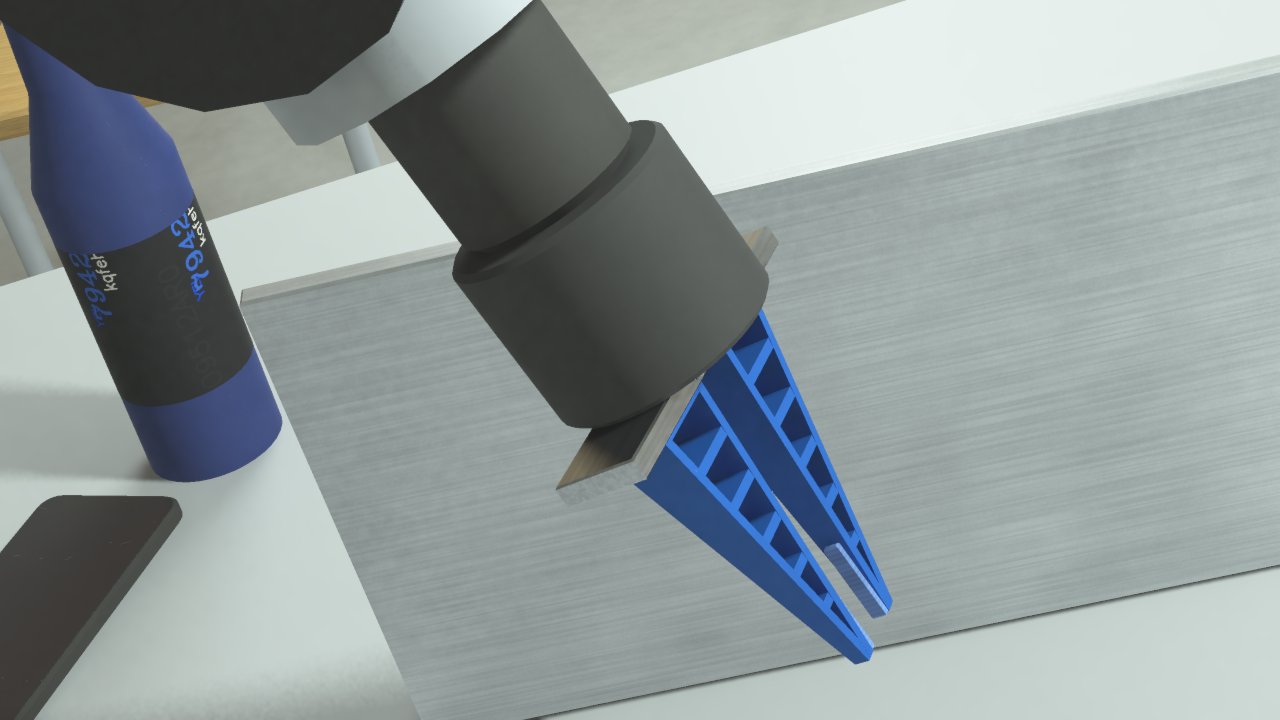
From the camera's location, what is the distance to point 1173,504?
0.706 m

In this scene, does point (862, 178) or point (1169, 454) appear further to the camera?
point (1169, 454)

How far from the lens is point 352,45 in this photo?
0.442m

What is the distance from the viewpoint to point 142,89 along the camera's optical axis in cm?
45.3

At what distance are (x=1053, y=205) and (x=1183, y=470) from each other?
11.8cm

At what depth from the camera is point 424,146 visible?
483 millimetres

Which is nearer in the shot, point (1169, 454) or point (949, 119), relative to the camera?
point (1169, 454)

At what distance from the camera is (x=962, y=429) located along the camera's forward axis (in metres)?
0.680

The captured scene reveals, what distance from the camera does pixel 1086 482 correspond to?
0.697m

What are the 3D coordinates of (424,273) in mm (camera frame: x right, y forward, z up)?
(-62, 629, 25)

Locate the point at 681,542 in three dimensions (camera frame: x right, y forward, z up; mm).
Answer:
(13, 703, -59)

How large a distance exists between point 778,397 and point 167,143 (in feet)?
1.348

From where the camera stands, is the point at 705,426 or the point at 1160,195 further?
the point at 1160,195

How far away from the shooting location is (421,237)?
1069 mm

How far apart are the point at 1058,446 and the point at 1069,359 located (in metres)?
0.035

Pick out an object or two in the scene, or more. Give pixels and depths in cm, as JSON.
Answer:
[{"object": "laptop", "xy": [937, 364], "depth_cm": 66.3}]

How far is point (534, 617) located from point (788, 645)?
8.7 centimetres

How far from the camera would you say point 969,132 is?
2.018 feet
